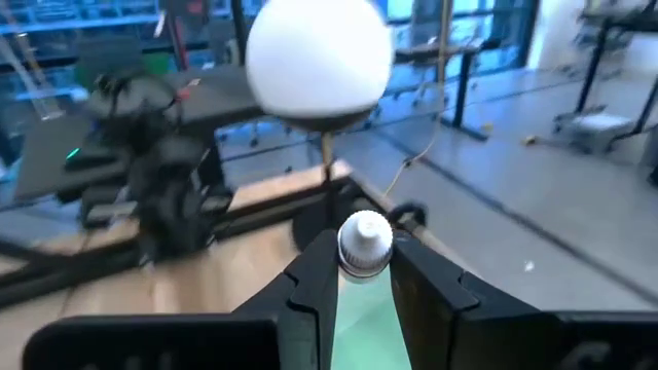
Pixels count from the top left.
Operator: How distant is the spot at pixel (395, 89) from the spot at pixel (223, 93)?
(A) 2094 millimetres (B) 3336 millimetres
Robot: B
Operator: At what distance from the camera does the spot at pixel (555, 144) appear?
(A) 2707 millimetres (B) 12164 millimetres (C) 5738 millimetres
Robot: A
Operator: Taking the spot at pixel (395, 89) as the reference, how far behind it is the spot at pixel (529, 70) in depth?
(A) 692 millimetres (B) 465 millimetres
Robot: A
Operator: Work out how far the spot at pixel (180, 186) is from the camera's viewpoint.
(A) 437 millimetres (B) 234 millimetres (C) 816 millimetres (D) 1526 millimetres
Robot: A
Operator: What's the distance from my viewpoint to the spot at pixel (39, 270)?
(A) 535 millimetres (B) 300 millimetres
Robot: A
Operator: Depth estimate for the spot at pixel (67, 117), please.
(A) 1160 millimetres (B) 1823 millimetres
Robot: A
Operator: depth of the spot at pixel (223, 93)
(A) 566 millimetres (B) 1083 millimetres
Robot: B
